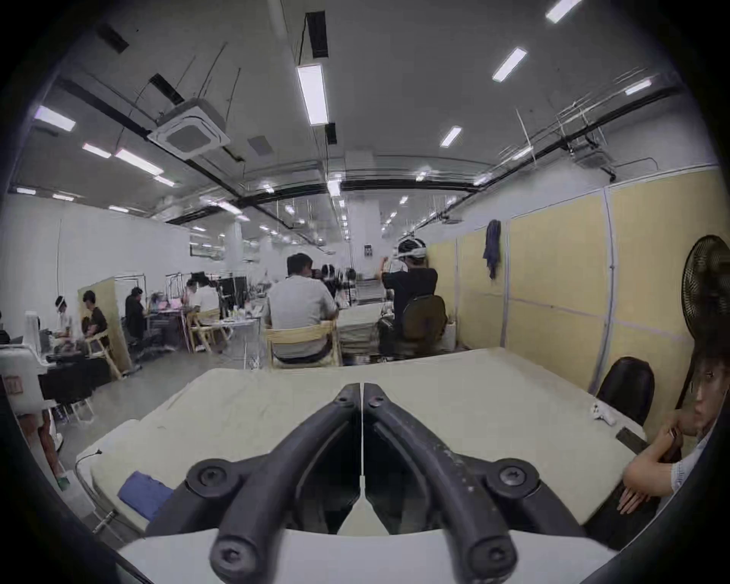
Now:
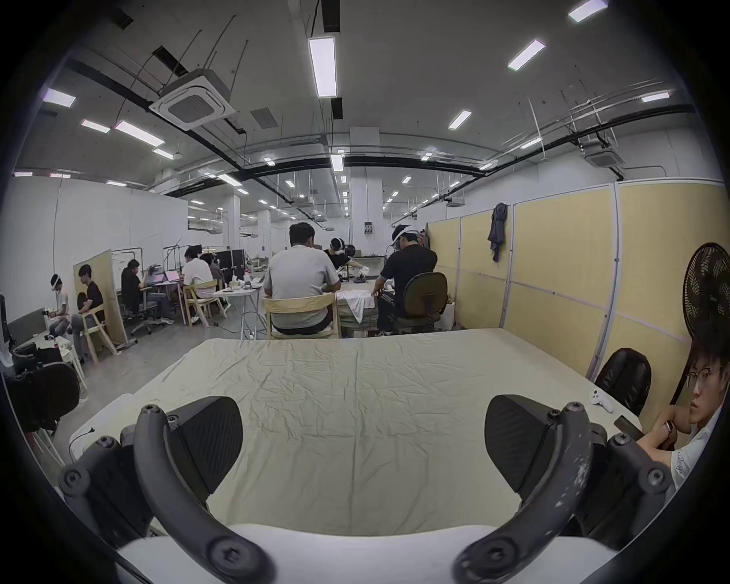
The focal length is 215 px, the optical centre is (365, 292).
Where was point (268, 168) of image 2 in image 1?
[267, 195]
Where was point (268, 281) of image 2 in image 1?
[267, 312]
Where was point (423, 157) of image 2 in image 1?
[418, 177]
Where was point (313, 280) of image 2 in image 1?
[310, 309]
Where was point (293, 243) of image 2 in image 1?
[290, 274]
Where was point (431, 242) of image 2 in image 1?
[429, 262]
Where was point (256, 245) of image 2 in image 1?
[258, 270]
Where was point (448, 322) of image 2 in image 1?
[450, 342]
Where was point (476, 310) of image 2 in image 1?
[477, 328]
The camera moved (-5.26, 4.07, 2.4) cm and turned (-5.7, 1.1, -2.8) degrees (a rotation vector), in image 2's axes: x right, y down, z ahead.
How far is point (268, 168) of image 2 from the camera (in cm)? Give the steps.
In image 1: (267, 195)
Lens distortion: too large to triangulate
Depth ~ 542.2 cm
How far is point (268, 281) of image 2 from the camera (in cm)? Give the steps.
In image 1: (267, 312)
Lens distortion: small
With the camera's turn undone = (267, 312) rotated by (5.7, -1.1, 2.8) degrees = (262, 286)
Disparity in x = 262 - 268 = -6 px, too small to triangulate
Depth ~ 146.6 cm
